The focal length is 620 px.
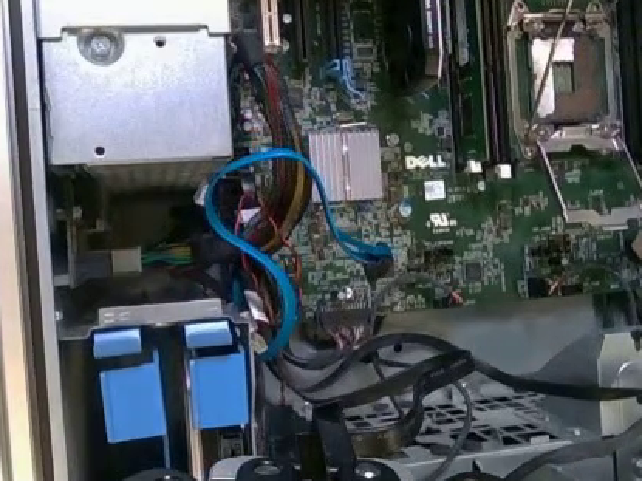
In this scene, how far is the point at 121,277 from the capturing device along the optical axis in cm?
25.9

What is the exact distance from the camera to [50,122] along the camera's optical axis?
196 mm

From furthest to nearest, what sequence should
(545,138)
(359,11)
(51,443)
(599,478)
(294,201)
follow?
(545,138), (359,11), (599,478), (294,201), (51,443)

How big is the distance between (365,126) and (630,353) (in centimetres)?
19.0

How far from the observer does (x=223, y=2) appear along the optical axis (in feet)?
0.692

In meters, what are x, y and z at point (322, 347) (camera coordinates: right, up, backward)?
(0.000, -0.064, -0.372)

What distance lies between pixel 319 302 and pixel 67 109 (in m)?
0.210

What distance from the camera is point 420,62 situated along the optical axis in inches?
12.70

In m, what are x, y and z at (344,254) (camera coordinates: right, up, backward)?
(0.013, -0.008, -0.376)

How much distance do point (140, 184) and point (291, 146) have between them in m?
0.074

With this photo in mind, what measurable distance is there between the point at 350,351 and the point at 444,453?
8.1cm

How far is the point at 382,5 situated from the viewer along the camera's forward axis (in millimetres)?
376

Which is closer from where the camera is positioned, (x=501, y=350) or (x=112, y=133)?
(x=112, y=133)

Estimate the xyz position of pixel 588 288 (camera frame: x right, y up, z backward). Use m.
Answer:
(0.175, -0.032, -0.423)

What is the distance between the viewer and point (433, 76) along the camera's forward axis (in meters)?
0.323

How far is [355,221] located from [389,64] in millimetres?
94

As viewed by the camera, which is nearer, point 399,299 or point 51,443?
point 51,443

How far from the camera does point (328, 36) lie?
37.1 cm

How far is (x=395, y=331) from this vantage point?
0.397 metres

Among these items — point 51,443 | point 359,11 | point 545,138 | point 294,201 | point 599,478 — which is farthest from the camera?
point 545,138

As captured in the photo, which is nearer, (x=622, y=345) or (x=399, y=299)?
(x=622, y=345)

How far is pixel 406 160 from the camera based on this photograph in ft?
1.270

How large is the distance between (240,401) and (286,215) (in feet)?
0.361
